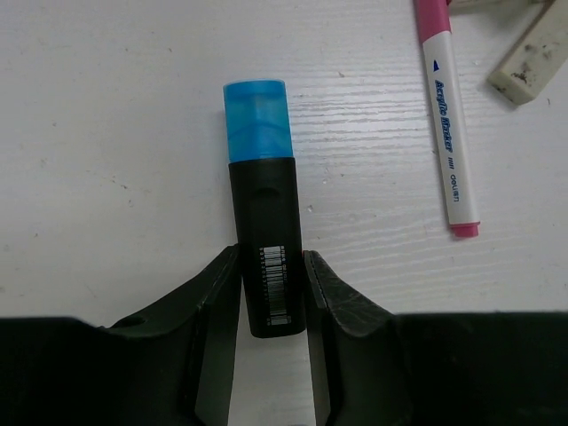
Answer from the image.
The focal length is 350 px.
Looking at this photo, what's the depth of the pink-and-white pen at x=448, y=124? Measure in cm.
Estimated at 15.5cm.
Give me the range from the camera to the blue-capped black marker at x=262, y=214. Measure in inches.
The depth is 5.5in.
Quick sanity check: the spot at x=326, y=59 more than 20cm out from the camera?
No
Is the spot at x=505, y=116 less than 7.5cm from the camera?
No
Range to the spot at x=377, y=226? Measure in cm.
Maybe 16.3cm.
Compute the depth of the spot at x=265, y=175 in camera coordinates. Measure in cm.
I'd say 13.9cm.
